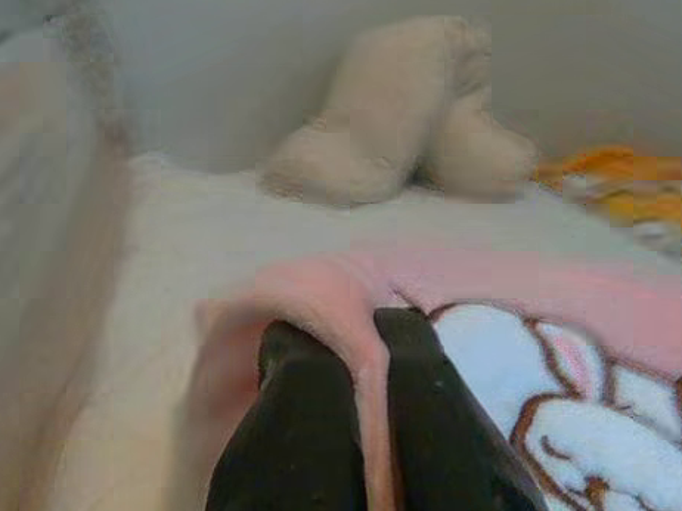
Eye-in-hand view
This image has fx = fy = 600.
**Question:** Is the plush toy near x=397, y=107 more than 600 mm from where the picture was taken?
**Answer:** yes

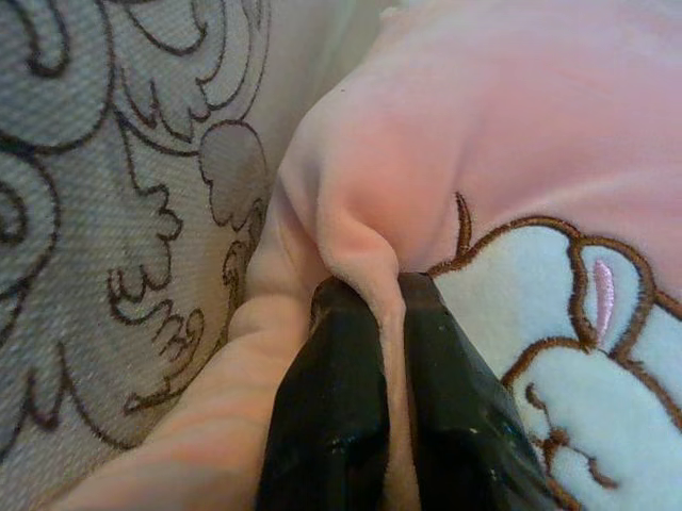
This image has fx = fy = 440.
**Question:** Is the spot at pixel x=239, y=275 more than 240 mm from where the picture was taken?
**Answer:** no

